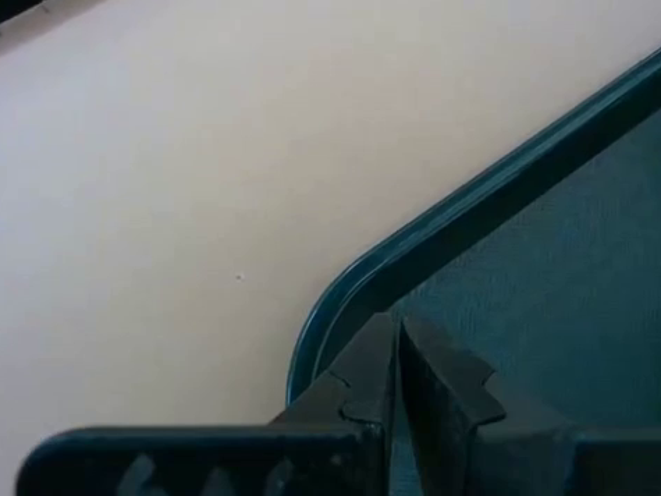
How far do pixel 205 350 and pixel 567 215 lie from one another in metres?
0.171

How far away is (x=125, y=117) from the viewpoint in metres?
0.215

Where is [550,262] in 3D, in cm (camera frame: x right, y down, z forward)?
(9.8, 0.7, 19.5)

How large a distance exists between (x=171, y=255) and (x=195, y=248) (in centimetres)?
1.1

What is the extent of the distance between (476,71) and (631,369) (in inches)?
6.07

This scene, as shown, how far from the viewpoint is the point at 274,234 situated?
0.202 meters

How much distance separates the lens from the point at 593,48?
0.726ft

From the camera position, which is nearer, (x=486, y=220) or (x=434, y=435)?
(x=434, y=435)

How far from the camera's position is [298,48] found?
22.2 cm

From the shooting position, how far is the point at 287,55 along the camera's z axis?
221 mm

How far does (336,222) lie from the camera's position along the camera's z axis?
0.203m

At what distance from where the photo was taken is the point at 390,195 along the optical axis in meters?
0.206

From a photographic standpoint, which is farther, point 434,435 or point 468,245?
point 468,245

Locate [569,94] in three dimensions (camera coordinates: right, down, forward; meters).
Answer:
(0.119, -0.076, 0.216)

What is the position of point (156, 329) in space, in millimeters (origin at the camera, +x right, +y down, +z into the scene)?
(-73, 35, 194)

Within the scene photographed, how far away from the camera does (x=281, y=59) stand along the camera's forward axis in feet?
0.724

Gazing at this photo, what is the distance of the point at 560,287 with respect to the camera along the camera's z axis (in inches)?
7.57

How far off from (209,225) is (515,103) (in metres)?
0.156

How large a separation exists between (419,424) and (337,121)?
0.161 meters

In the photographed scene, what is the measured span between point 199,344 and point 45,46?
0.162m
